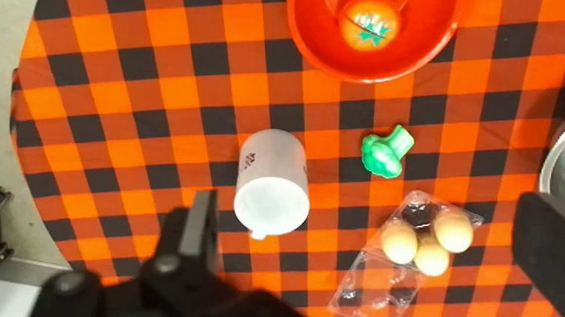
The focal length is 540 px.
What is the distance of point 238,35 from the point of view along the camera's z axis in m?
0.584

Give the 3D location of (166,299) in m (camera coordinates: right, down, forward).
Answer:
(-0.023, 0.028, 0.105)

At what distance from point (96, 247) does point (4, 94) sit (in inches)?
35.00

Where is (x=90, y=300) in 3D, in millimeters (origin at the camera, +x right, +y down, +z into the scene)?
(-37, 27, 101)

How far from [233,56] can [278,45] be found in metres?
0.052

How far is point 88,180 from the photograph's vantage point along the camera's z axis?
2.312 feet

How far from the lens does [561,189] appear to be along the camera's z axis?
63.5 centimetres

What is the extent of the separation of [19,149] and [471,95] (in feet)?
1.828

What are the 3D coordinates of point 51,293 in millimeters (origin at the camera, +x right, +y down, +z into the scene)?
(-45, 26, 103)

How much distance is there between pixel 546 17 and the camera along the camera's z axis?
1.855ft

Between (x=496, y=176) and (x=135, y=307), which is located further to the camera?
(x=496, y=176)

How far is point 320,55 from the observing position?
21.61 inches

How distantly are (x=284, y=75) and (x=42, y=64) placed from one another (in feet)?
0.915

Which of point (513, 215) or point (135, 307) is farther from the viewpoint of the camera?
point (513, 215)

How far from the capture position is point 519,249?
16.2 centimetres

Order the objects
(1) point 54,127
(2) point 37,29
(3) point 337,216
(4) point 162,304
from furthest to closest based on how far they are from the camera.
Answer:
(3) point 337,216 > (1) point 54,127 > (2) point 37,29 > (4) point 162,304

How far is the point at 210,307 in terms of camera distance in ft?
0.332

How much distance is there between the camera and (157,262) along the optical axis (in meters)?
0.115

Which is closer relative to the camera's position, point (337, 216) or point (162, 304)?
point (162, 304)

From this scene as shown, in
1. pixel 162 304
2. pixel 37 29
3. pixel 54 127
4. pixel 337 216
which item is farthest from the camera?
pixel 337 216

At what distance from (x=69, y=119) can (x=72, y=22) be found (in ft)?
0.417

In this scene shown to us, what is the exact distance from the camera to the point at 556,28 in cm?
57.2

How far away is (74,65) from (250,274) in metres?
0.384
